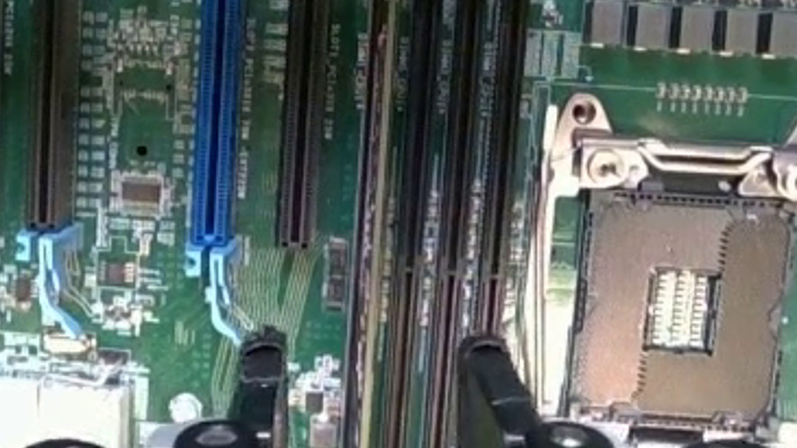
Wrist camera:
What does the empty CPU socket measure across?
4.7 cm
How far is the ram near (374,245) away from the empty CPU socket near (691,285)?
7.8 cm
